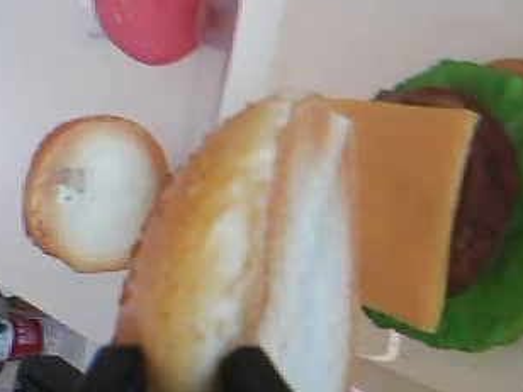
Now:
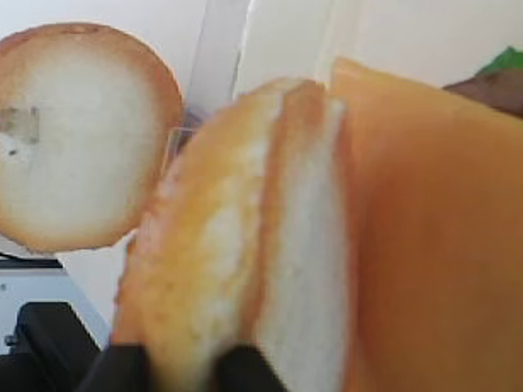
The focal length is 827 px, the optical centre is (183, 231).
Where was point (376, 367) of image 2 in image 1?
hidden
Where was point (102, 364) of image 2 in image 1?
on the gripper
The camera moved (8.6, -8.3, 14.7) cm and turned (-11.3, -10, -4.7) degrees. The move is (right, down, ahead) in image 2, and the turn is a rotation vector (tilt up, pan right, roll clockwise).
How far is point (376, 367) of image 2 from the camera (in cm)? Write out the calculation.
Same point in image 1: hidden, so can't triangulate
Depth by eye ≈ 18.4 cm
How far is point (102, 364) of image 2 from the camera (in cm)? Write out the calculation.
Same point in image 1: it moves with the camera, so can't triangulate
Depth by eye ≈ 11.1 cm
